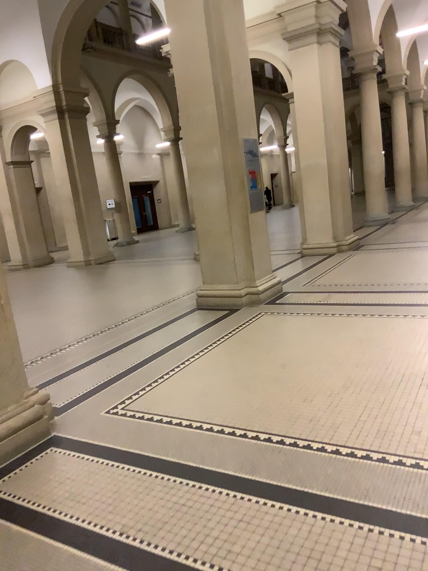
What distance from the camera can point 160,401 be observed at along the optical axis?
3436 millimetres

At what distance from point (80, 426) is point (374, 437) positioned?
1.90 meters

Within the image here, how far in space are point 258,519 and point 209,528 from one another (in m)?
0.22

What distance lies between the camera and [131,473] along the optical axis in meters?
2.58

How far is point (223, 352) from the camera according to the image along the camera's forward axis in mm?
4328

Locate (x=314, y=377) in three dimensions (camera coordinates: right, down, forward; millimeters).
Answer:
(757, 730, 3533)

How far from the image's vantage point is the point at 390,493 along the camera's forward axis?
214 centimetres

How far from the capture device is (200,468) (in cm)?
253

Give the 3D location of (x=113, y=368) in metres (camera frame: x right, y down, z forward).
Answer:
(-0.89, 0.80, 4.25)

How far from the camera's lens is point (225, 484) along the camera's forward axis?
7.76ft

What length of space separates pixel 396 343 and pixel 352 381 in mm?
834

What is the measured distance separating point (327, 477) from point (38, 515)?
4.70 ft

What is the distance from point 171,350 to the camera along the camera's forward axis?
4559 mm

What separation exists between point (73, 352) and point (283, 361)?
2.19 metres

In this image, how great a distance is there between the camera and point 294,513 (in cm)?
209

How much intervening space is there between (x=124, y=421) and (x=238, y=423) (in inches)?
31.3

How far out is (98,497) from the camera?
2.40 metres

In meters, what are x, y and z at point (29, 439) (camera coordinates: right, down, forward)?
(-1.18, 1.03, 3.03)
